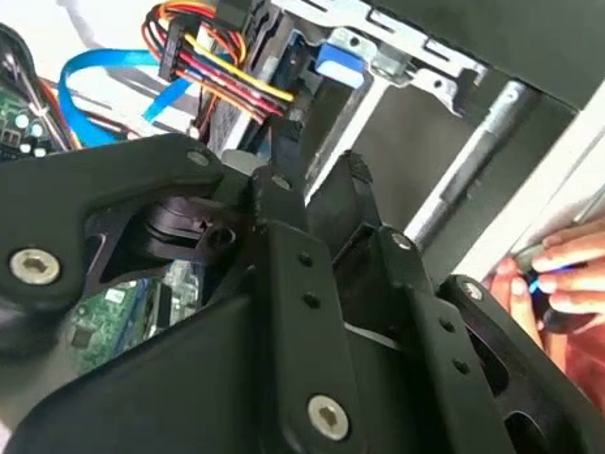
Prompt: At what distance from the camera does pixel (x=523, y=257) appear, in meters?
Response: 0.457 m

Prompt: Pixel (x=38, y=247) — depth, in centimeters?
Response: 6.8 cm

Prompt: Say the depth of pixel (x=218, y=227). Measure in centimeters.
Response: 10.9 cm

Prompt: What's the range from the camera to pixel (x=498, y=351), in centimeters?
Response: 10.8 cm

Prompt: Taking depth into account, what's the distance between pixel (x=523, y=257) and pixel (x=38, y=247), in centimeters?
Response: 45.0 cm

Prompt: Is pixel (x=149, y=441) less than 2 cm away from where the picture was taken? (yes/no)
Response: no

